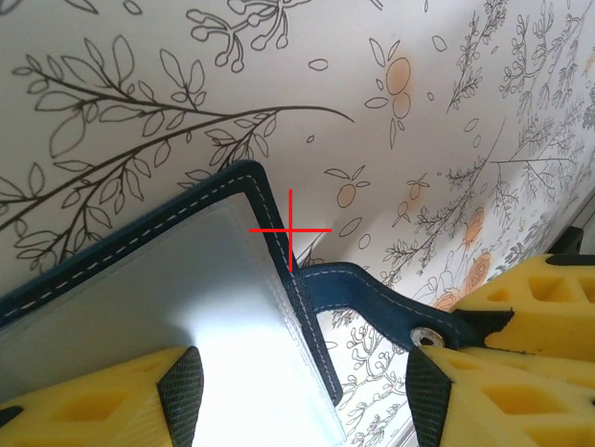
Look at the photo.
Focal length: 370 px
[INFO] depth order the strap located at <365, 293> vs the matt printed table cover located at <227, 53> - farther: the strap
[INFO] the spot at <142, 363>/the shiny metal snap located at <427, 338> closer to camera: the spot at <142, 363>
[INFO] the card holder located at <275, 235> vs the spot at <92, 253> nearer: the spot at <92, 253>
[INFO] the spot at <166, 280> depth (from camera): 87mm
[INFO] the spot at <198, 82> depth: 81mm
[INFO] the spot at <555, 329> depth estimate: 98mm
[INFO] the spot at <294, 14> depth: 91mm
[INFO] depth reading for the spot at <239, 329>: 104mm
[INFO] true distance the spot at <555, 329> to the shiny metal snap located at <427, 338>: 33mm
